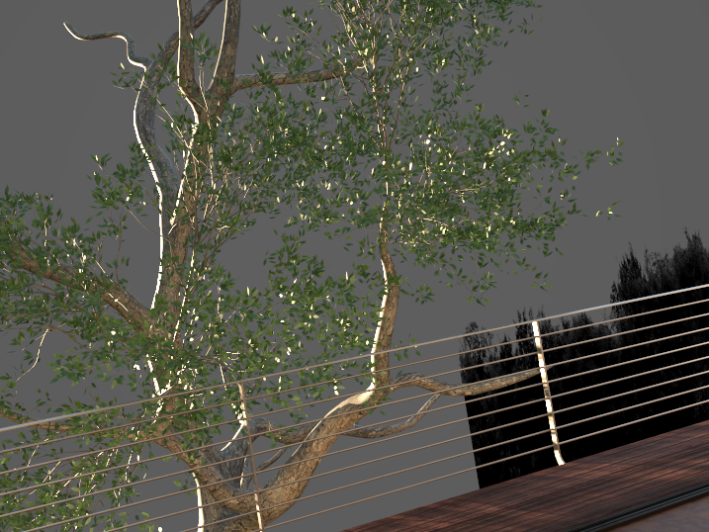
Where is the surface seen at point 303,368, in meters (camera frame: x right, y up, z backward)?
(-0.24, -0.48, -4.16)

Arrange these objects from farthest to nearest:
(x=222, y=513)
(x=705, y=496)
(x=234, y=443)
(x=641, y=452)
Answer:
(x=234, y=443) > (x=222, y=513) > (x=641, y=452) > (x=705, y=496)

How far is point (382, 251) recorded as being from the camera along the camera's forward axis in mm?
9338

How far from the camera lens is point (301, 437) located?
13.8m

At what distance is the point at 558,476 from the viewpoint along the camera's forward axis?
14.5 ft

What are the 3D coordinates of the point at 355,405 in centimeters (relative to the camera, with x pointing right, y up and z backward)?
(2, -171, -1087)

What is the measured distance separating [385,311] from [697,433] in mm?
5291

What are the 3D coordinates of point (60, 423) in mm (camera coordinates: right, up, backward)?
(-3129, -1670, -9625)

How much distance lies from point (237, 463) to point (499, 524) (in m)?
8.99

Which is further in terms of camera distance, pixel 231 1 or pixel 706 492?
pixel 231 1

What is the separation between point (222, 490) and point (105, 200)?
4.48 m

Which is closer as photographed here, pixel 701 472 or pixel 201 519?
pixel 701 472

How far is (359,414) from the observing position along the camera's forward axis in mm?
10872

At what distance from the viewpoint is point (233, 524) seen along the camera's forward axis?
1141cm

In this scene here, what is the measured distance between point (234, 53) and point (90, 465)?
615cm

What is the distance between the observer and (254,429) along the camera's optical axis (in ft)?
43.4

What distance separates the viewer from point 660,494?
3815 millimetres

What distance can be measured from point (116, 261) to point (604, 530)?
548 centimetres

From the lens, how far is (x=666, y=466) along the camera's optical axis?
425cm

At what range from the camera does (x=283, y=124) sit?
752cm

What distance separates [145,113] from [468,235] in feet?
26.5

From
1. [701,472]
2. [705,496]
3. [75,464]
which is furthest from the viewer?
[75,464]

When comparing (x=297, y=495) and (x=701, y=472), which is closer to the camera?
(x=701, y=472)
